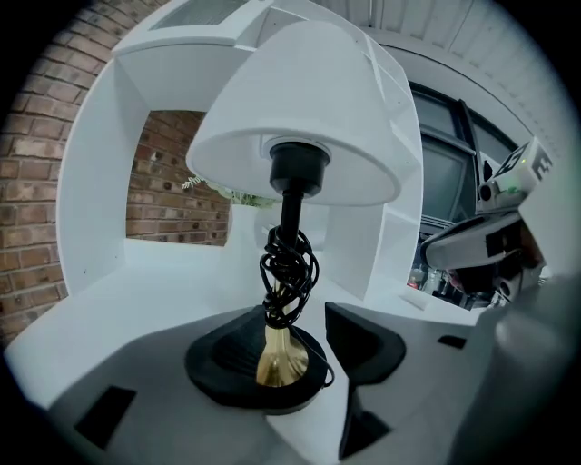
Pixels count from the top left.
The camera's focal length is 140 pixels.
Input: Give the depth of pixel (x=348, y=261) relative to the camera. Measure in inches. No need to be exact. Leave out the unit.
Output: 15
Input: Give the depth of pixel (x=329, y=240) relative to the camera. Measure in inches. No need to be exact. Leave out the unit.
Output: 19
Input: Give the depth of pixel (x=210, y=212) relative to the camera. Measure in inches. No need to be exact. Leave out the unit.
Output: 29
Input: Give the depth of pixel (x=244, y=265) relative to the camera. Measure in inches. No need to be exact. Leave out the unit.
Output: 11
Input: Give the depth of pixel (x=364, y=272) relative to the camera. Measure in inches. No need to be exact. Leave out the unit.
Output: 13
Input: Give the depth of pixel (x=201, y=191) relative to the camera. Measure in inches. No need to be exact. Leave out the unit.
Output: 25
